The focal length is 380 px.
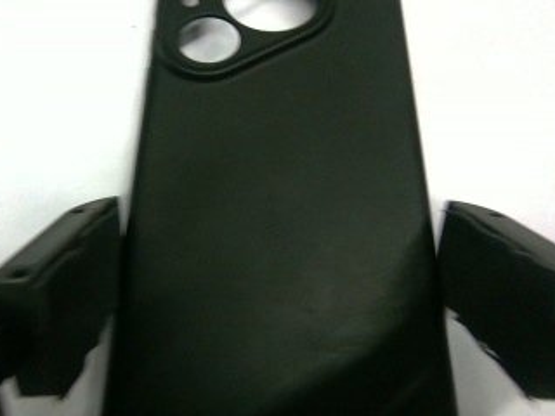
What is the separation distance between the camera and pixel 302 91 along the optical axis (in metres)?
0.103

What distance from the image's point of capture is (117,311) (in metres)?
0.085

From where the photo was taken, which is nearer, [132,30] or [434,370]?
[434,370]

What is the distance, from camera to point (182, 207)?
0.092m

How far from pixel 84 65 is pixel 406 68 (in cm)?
9.9

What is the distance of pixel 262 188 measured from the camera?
95mm

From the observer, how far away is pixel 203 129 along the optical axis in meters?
0.098

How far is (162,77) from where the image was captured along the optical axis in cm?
10.1

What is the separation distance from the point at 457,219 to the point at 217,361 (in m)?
0.062

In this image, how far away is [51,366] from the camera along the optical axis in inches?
2.38

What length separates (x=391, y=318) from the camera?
0.089 m

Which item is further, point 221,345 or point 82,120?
point 82,120

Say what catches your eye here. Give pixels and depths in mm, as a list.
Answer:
- case (276, 174): 96 mm

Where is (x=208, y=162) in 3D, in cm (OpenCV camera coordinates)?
(-1.8, -1.2, 9.6)

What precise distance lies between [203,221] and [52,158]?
0.054 m

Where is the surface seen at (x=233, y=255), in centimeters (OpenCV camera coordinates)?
(-1.1, 1.1, 9.0)

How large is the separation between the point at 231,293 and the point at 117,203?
3.5 cm

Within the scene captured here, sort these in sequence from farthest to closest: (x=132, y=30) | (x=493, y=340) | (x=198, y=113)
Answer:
(x=132, y=30) → (x=198, y=113) → (x=493, y=340)
